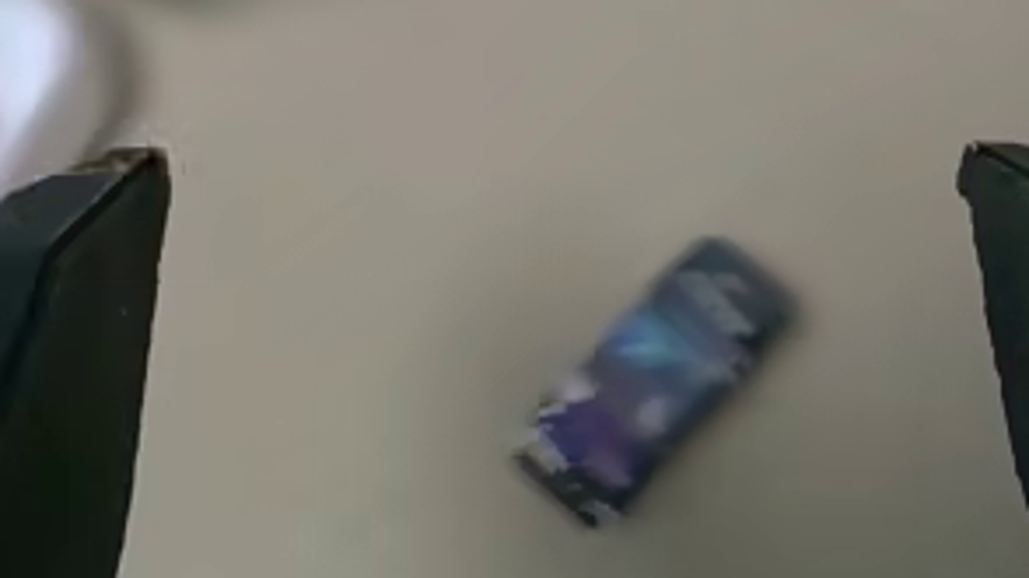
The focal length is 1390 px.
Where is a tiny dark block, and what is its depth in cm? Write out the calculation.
Position in the image: (656, 383)
Edges: (552, 493), (759, 265)
Size in the image = sqrt((759 - 552)^2 + (493 - 265)^2) = 308 px
Real size: about 4.3 cm
Distance = focal length * real size / size in the image = 1390 * 4.3 / 308 = 19.4 cm
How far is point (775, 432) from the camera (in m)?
0.19
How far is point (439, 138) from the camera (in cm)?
21.3
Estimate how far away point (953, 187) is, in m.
0.20
